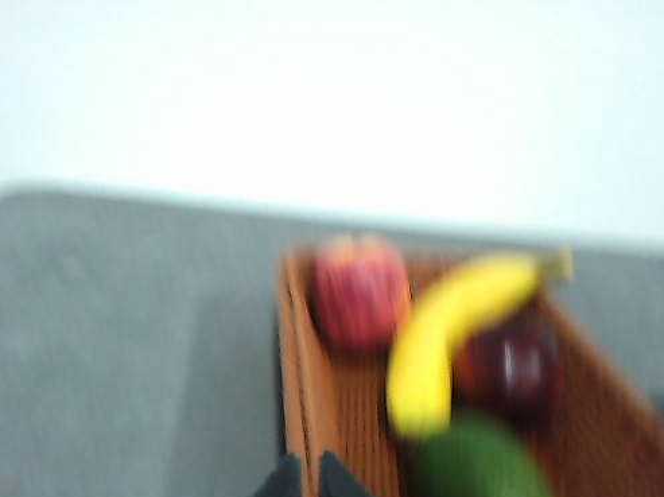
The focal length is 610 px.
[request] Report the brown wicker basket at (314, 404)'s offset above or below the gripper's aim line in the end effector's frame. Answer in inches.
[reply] Move the gripper 3.0in down.
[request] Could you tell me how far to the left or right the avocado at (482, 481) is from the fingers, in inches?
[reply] That's 3.2in to the right.
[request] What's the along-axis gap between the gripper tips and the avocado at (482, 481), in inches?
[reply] Approx. 5.6in.
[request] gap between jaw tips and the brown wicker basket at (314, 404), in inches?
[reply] Approximately 7.5in.
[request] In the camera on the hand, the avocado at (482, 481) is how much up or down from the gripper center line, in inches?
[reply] 4.0in down.
